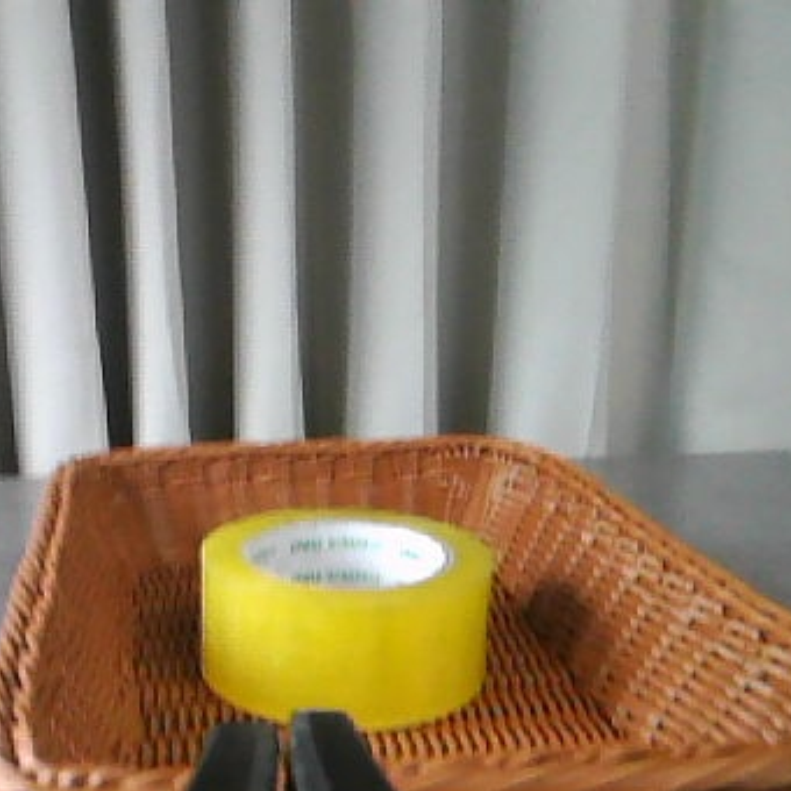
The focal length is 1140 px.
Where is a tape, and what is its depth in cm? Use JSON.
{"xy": [352, 610], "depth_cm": 38.7}
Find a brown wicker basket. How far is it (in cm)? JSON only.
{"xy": [661, 722], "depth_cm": 39.3}
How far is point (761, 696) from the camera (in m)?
0.351
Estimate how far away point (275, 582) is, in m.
0.402
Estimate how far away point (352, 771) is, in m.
0.098
